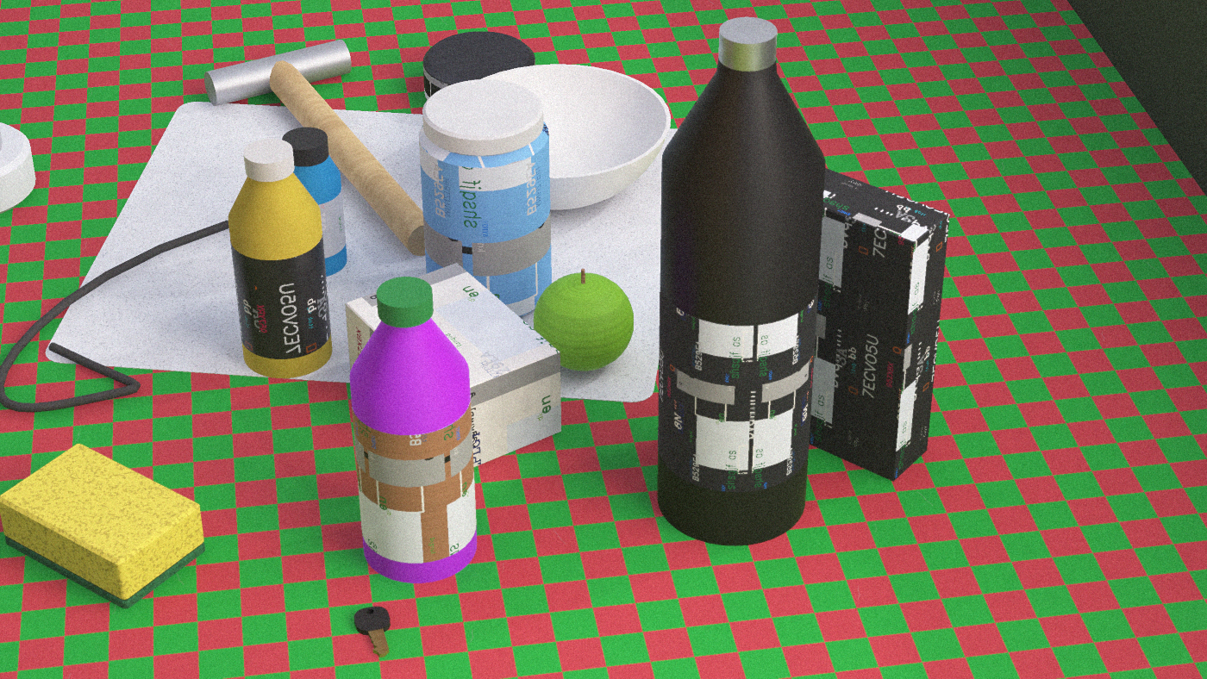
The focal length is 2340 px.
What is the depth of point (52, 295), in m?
1.567
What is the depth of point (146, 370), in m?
1.496
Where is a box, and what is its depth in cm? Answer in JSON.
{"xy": [876, 325], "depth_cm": 134.9}
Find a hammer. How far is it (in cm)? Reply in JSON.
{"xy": [317, 113], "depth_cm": 171.7}
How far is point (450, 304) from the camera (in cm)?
144.7
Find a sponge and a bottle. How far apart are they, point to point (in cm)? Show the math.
Sponge: pixel (102, 525), depth ~ 131.4 cm
Bottle: pixel (413, 441), depth ~ 126.8 cm
Difference in the image plane ~ 18.5 cm
Depth difference = 131.4 - 126.8 = 4.6 cm
Straight-line distance = sqrt(difference in the image plane**2 + depth difference**2) = sqrt(18.5**2 + 4.6**2) = 19.1 cm
